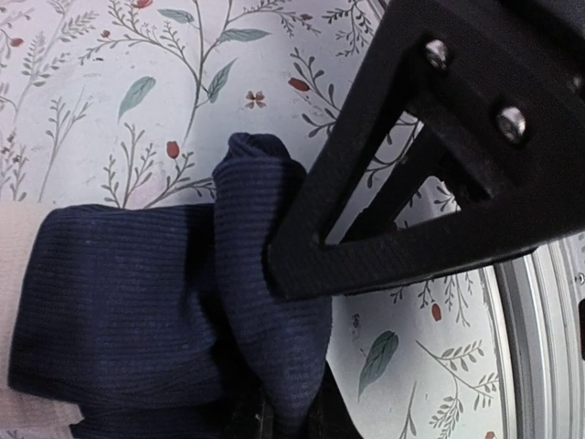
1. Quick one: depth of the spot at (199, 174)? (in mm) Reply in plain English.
Estimated at 119 mm.
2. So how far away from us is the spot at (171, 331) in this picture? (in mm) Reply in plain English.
86 mm from the camera.
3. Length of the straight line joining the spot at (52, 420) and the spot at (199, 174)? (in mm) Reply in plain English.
Roughly 110 mm in a straight line.
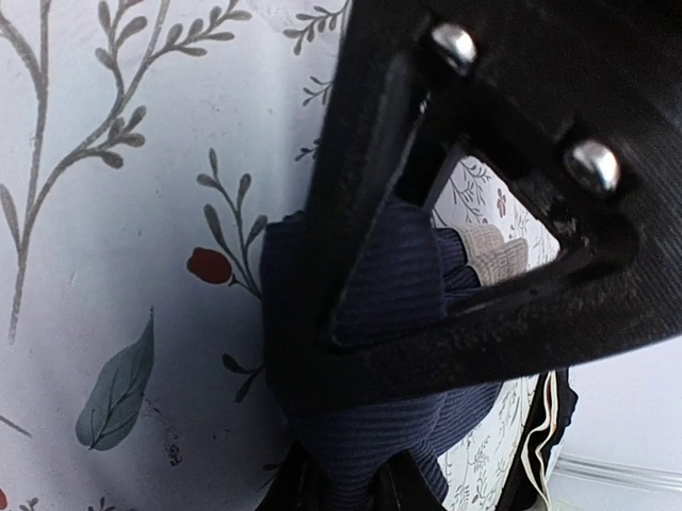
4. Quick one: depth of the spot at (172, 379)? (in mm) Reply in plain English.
Estimated at 68 mm.
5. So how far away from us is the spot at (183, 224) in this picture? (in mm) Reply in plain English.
70 mm from the camera.
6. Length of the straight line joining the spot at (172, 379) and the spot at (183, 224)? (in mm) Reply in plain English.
Roughly 33 mm in a straight line.
